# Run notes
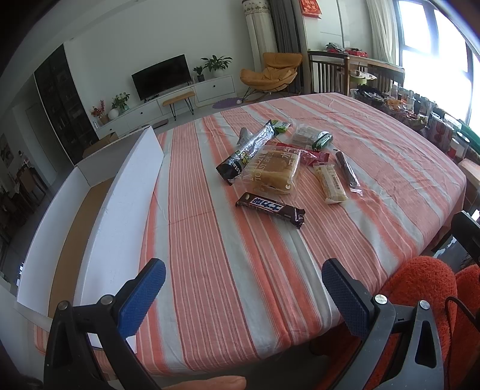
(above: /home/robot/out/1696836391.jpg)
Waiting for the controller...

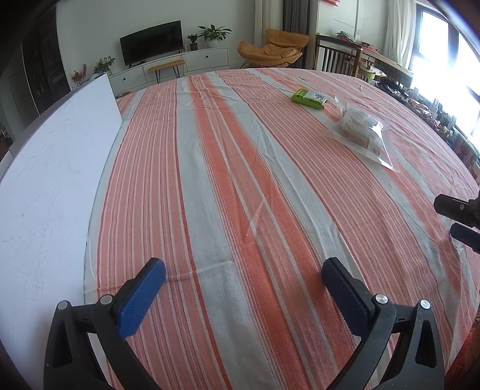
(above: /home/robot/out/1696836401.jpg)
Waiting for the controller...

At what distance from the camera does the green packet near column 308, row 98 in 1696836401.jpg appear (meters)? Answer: approx. 0.248 m
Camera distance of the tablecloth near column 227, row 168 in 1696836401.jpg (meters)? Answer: approx. 0.169 m
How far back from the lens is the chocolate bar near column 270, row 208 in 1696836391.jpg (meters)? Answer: approx. 0.257 m
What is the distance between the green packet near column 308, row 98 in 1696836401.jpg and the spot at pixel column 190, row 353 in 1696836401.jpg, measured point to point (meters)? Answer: approx. 0.339 m
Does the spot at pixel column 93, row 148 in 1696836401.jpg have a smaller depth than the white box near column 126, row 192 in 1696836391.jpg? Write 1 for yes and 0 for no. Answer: 1
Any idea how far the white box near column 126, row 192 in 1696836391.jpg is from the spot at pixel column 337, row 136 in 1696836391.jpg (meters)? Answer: approx. 0.478 m
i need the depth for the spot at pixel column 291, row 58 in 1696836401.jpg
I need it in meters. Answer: approx. 1.358 m
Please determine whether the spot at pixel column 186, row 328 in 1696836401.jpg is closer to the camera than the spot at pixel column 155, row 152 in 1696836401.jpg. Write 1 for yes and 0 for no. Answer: 1
